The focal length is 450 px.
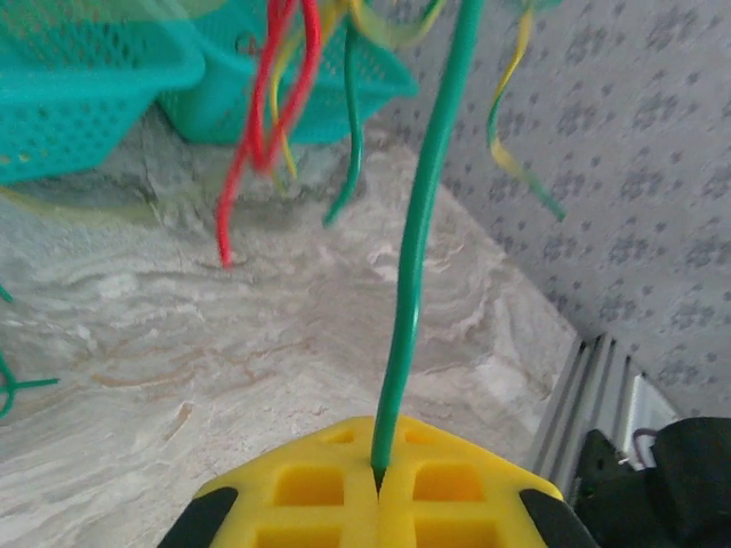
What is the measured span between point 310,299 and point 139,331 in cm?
12.7

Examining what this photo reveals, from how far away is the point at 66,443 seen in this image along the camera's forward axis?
0.691 ft

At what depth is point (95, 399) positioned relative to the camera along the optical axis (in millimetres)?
228

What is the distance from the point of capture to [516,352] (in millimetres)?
474

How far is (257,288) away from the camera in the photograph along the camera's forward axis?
1.083 feet

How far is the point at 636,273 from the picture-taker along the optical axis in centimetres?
59.1

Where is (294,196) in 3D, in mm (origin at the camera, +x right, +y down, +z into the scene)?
(-72, -72, 418)

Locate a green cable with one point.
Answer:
[419, 252]

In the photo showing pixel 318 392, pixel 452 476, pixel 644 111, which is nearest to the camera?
pixel 452 476

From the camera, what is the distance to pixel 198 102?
1.103 ft

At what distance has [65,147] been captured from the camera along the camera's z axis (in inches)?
10.36

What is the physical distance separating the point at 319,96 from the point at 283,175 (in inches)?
3.28

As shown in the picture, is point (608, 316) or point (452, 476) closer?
point (452, 476)

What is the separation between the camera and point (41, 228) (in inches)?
10.41

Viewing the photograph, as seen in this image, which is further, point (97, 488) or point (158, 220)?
point (158, 220)

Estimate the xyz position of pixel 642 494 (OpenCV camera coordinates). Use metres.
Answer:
(0.205, 0.166, 0.334)

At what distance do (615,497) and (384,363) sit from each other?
0.692ft

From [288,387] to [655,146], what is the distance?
0.52 metres
